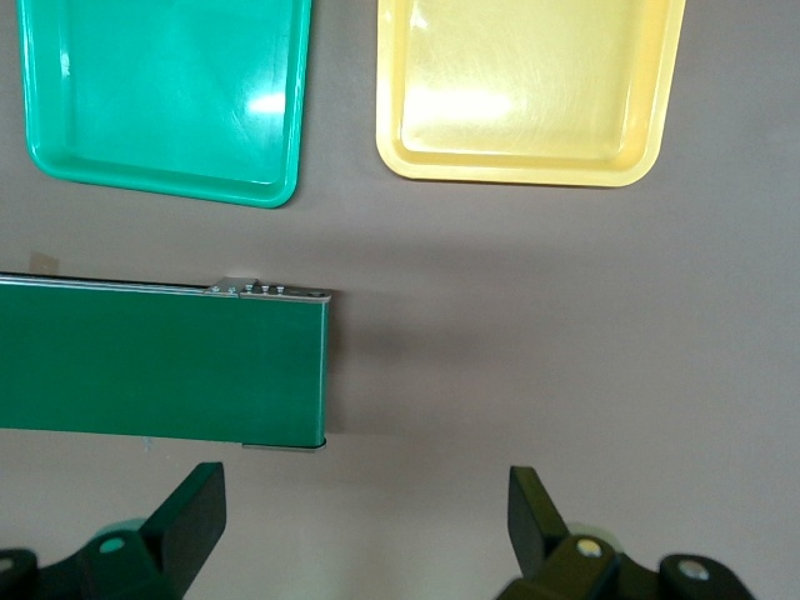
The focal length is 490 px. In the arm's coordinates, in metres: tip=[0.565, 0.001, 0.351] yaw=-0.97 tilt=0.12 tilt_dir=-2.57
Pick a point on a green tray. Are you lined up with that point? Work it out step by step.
Green tray: at (173, 96)
Spot straight below the gripper: (390, 281)
Error right in the picture: about -0.205 m
Error up in the picture: about 0.184 m
Picture right, in the arm's axes = (cos(yaw), sin(yaw)) = (cos(-0.97), sin(-0.97)) = (0.565, -0.825)
Picture up, in the arm's axes = (-sin(yaw), cos(yaw)) = (0.825, 0.565)
Move = error right * picture right + error up * picture up = -0.205 * (0.565, -0.825) + 0.184 * (0.825, 0.565) = (0.036, 0.273) m
Target = tip + move = (0.565, 0.001) + (0.036, 0.273) = (0.601, 0.274) m
Length of the move = sqrt(0.036^2 + 0.273^2) = 0.275 m
Lined up (within 0.02 m)? 0.275 >= 0.02, so no
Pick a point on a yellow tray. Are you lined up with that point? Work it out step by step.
Yellow tray: at (501, 90)
Spot straight below the gripper: (390, 281)
Error right in the picture: about 0.109 m
Error up in the picture: about 0.184 m
Picture right, in the arm's axes = (cos(yaw), sin(yaw)) = (cos(-0.97), sin(-0.97)) = (0.565, -0.825)
Picture up, in the arm's axes = (-sin(yaw), cos(yaw)) = (0.825, 0.565)
Move = error right * picture right + error up * picture up = 0.109 * (0.565, -0.825) + 0.184 * (0.825, 0.565) = (0.213, 0.014) m
Target = tip + move = (0.565, 0.001) + (0.213, 0.014) = (0.778, 0.015) m
Length of the move = sqrt(0.213^2 + 0.014^2) = 0.213 m
Lined up (within 0.02 m)? 0.213 >= 0.02, so no
